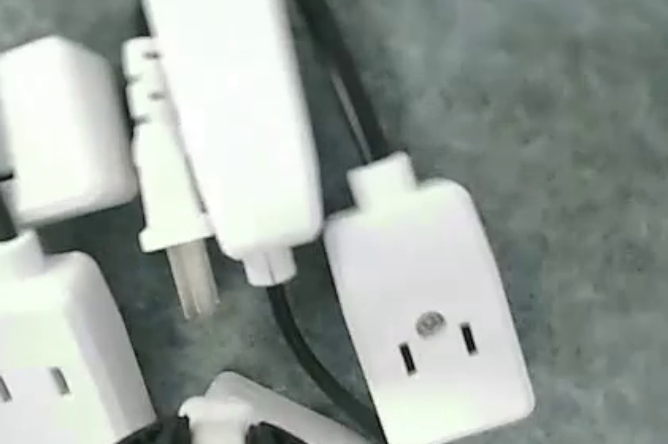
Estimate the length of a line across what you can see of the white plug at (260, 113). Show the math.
True size ≈ 2.2 cm
Opposite edges: (181, 134), (306, 102)
Size in pixels = √((306 − 181)² + (134 − 102)²) = 129 px
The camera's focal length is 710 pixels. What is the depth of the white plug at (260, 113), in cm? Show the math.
Depth = focal length × true size ÷ size in pixels = 710 × 2.2 ÷ 129 = 12.1 cm
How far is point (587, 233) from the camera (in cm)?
14.3
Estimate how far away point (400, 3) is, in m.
0.135
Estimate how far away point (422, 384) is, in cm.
13.9
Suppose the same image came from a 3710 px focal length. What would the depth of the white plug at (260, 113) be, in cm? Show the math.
Depth = focal length × true size ÷ size in pixels = 3710 × 2.2 ÷ 129 = 63.3 cm
